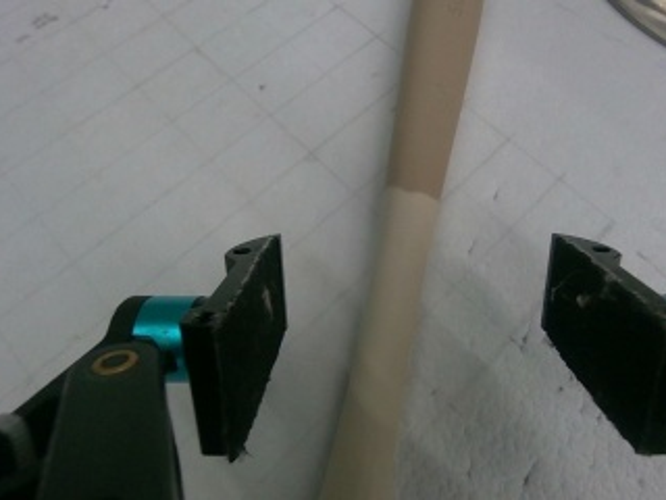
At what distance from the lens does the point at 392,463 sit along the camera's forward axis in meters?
0.107

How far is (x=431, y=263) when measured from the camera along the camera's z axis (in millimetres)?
125

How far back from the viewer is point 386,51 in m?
0.153

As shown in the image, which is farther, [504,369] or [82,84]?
[82,84]

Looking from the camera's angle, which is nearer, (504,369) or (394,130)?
(504,369)

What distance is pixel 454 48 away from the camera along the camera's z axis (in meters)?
0.148

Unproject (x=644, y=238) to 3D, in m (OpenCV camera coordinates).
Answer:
(0.090, -0.003, 0.123)

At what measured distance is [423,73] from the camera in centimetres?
14.5

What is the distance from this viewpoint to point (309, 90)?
14.8cm

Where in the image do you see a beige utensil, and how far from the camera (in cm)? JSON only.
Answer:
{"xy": [400, 259], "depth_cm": 12.5}

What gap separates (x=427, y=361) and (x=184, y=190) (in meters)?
0.085

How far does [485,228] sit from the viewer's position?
12.8cm

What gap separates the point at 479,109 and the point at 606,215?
51 millimetres

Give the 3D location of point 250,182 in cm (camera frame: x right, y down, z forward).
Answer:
(-2.4, -2.0, 13.7)

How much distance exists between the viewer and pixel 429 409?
0.365 ft

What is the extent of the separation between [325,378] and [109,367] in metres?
0.061

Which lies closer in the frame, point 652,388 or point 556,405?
point 652,388

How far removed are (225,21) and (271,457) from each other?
142 mm
